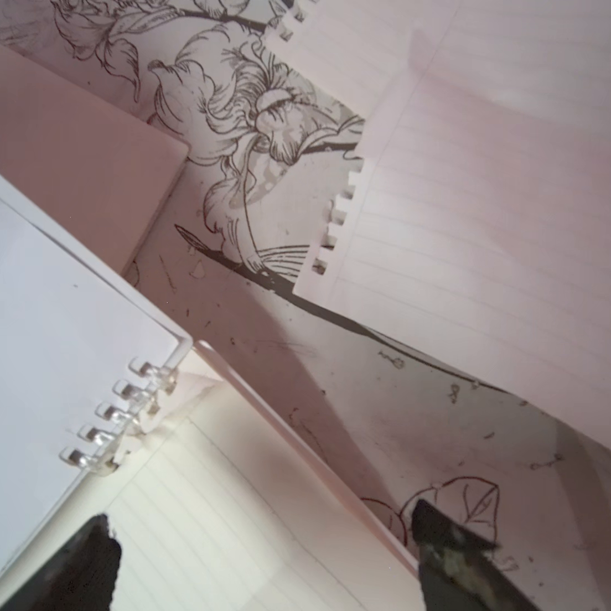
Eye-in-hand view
For alignment with the lined page @ (566, 233), how should the TCP move across and up or down in its own frame (cm)?
right: 10.1 and up: 5.7

how far do I still have to push forward to be even with the lined page @ (566, 233)
I need it in cm. Digits only.
6.4

